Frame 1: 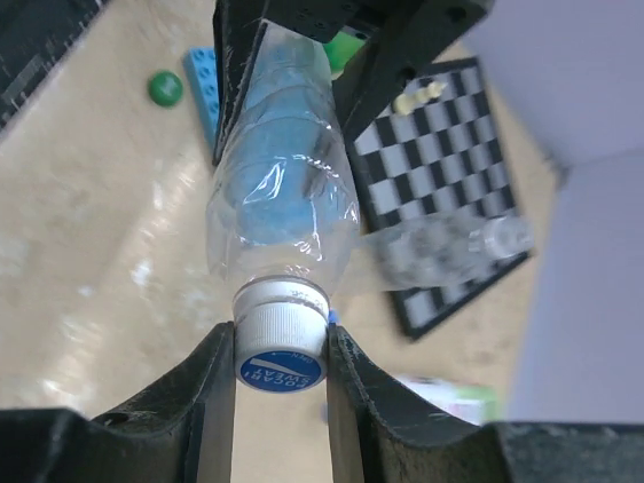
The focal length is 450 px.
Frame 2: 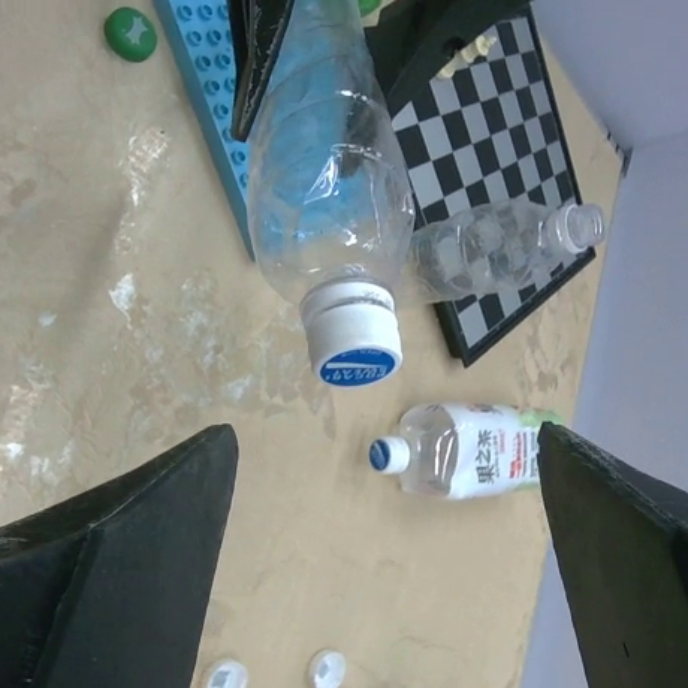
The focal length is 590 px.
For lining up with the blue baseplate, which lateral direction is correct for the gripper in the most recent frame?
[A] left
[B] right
A
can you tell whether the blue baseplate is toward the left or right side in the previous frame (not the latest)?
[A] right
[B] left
B
